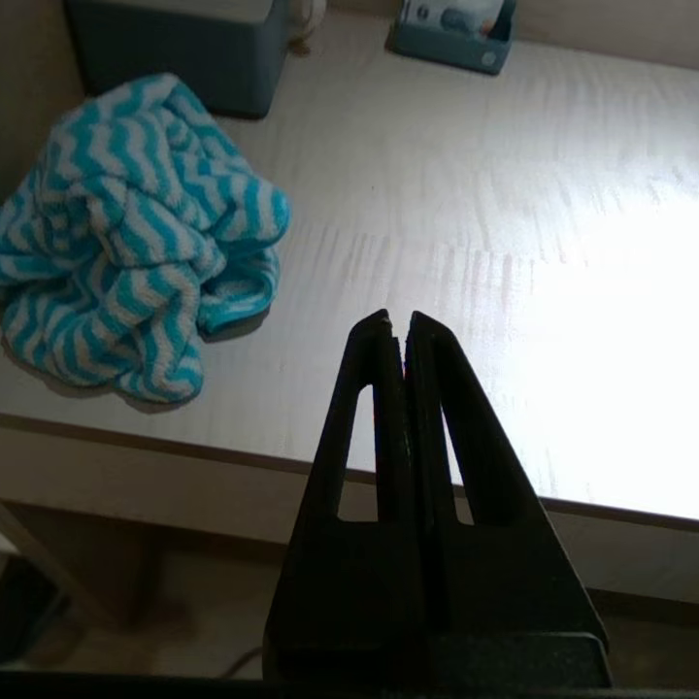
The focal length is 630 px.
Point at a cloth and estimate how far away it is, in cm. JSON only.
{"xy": [122, 260], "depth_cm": 34.9}
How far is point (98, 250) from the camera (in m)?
0.367
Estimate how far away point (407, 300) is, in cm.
45.9
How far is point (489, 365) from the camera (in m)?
0.435
